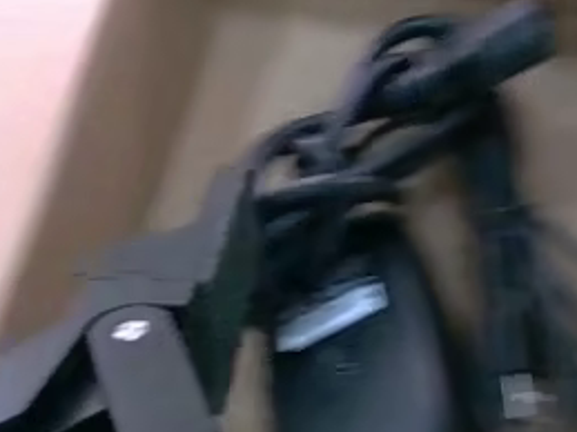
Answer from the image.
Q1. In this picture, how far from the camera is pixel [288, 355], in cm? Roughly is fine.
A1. About 28 cm.

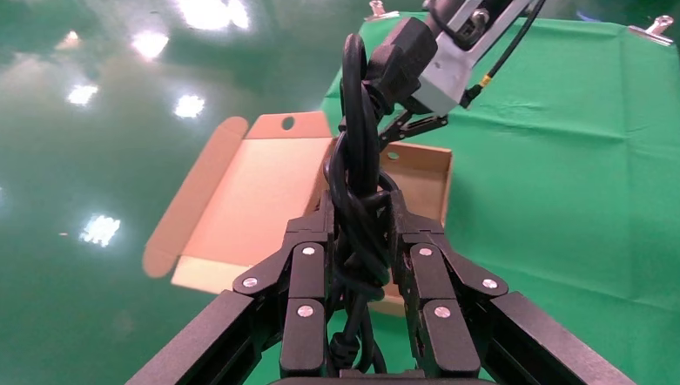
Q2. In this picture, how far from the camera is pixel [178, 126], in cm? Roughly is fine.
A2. About 70 cm.

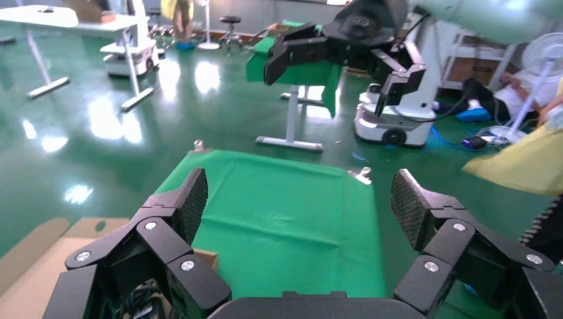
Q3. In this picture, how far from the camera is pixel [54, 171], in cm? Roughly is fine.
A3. About 188 cm.

